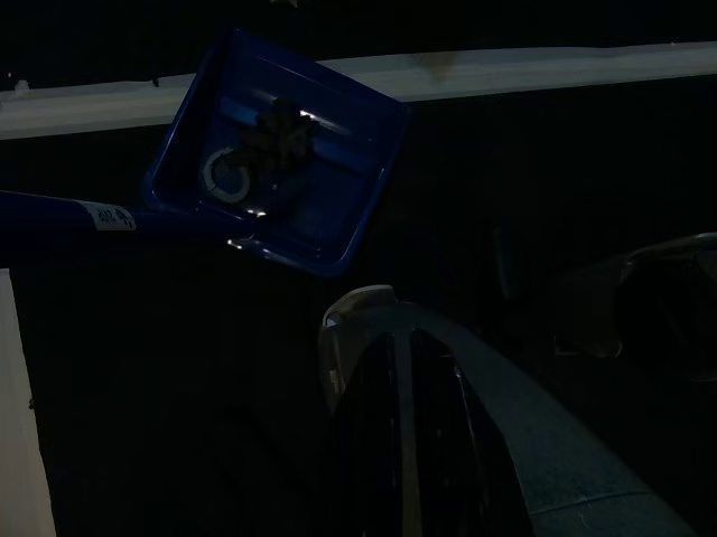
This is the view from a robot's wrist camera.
1. Are the camera and point x=224, y=440 separated by more than 80 cm? Reply YES or NO.
NO.
2. Could you estimate how far point x=236, y=195 is from the camera (centimeters)?
44 cm.
3. the depth at point x=100, y=186 (centimeters)?
43 cm.
4. how far apart point x=224, y=440 and point x=192, y=482
[centimeters]
5 cm.
5. Give the depth of point x=308, y=250 relative to the camera. [centimeters]
46 cm.
6. Would point x=192, y=482 be more than 90 cm from the camera in this shot? Reply YES or NO.
NO.
